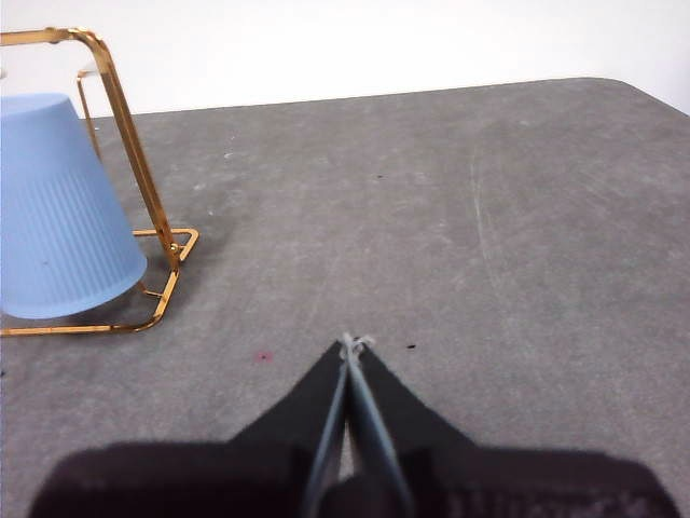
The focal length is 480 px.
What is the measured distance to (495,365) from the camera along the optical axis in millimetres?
277

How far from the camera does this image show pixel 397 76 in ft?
2.355

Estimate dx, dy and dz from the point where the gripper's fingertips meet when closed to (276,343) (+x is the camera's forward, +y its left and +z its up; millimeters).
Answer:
(169, 48, -28)

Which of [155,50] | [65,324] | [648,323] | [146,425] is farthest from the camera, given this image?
[155,50]

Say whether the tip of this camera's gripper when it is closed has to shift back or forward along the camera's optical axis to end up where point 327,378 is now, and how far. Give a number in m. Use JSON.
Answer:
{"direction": "back", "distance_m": 0.030}

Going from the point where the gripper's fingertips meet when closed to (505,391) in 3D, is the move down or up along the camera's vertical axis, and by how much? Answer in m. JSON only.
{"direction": "down", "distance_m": 0.046}

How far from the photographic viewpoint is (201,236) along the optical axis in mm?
415

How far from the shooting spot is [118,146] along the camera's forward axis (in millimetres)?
609

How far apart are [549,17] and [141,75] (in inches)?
22.68

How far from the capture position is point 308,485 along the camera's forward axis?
73 mm

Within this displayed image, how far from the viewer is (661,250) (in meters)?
0.357

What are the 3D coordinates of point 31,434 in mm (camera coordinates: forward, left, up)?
(257, 170, -93)

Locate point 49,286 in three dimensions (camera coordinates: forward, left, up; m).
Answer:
(0.263, 0.164, -0.016)

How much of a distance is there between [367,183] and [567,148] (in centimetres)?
22.1

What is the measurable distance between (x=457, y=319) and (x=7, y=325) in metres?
0.304

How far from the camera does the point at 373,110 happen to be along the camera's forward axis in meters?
0.666

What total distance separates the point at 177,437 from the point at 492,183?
34.7 centimetres

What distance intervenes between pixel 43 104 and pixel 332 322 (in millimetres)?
199

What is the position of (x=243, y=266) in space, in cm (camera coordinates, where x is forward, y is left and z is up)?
(37.5, 8.5, -0.7)

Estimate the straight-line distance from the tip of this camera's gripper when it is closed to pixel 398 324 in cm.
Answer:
17.9

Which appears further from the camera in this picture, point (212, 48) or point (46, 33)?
point (212, 48)

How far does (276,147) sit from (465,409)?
41.2 centimetres

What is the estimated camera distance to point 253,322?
0.320 metres

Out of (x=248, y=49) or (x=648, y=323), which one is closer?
(x=648, y=323)

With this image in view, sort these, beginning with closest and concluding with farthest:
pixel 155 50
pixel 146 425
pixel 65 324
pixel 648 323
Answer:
pixel 146 425 → pixel 648 323 → pixel 65 324 → pixel 155 50

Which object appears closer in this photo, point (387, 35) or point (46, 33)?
point (46, 33)

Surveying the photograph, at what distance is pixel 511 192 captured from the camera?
1.460ft
